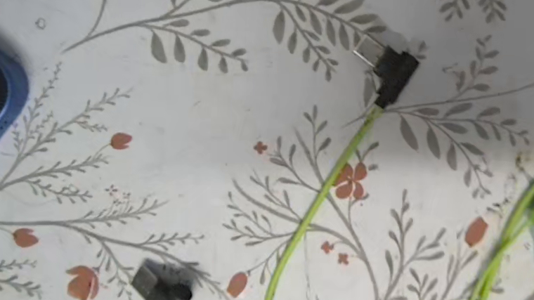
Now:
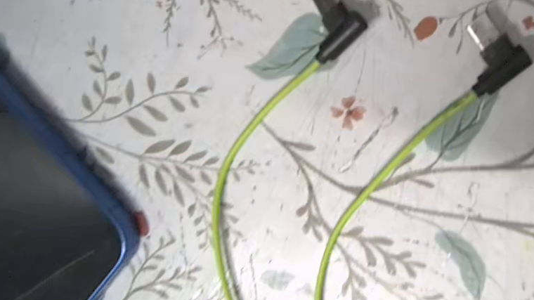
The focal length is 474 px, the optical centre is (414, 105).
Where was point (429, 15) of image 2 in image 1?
[237, 272]
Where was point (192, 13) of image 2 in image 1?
out of view
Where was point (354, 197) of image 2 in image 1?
out of view
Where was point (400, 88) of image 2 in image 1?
out of view
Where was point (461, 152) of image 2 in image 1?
out of view
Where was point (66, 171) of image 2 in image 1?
out of view
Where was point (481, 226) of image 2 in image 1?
out of view
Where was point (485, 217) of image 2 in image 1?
out of view
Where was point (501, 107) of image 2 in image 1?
out of view
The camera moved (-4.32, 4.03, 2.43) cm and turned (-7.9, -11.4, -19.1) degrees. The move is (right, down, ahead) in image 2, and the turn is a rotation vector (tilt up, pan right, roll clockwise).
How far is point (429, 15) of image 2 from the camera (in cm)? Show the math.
Match in image 1: (237, 272)
Lens distortion: small, but non-square pixels can throw off triangulation
Estimated depth ≈ 15.4 cm
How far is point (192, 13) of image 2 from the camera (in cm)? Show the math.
Match in image 1: out of view, so can't triangulate
Estimated depth ≈ 16.8 cm
